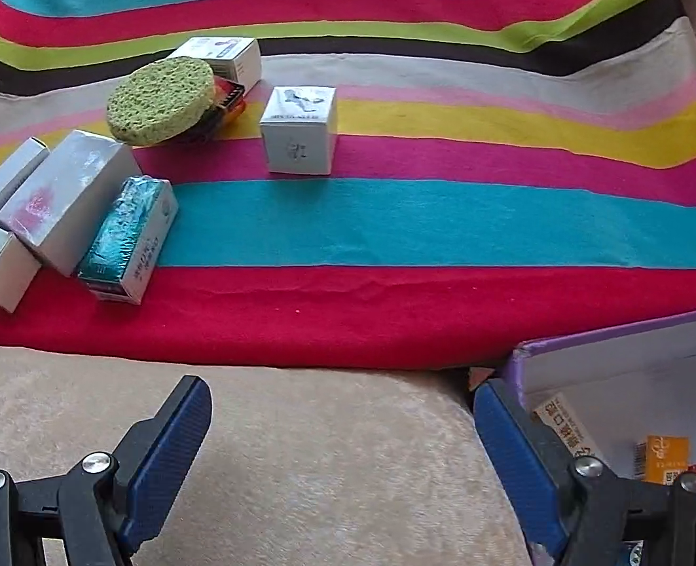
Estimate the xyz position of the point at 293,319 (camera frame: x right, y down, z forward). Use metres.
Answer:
(-0.027, 0.018, 0.195)

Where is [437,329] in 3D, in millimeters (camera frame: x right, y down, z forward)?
(44, 23, 193)

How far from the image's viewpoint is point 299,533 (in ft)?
0.333

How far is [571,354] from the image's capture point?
0.665ft

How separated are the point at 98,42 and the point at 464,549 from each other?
0.566 meters

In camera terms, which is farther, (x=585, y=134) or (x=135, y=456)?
(x=585, y=134)

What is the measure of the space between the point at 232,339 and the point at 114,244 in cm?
8.1

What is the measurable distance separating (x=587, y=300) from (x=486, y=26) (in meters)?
0.349

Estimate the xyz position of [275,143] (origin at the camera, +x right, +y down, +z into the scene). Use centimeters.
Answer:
(-4.2, -8.1, 22.3)

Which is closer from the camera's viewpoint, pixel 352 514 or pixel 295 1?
pixel 352 514

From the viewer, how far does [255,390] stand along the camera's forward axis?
0.161 meters

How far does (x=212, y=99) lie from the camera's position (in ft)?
0.758

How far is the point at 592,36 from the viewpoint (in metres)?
0.303

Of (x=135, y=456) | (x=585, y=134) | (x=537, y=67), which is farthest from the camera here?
(x=537, y=67)

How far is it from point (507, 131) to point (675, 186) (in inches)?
6.60

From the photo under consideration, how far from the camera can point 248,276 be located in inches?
8.14

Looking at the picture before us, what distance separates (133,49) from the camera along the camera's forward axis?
0.351 meters

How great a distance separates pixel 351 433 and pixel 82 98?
395mm

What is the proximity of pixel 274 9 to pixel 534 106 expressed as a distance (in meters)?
0.304

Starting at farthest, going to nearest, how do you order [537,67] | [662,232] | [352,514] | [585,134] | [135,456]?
[537,67]
[585,134]
[662,232]
[352,514]
[135,456]

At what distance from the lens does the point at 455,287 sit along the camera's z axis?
0.671 ft

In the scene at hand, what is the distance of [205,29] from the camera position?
36.6 centimetres

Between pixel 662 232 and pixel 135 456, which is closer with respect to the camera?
pixel 135 456
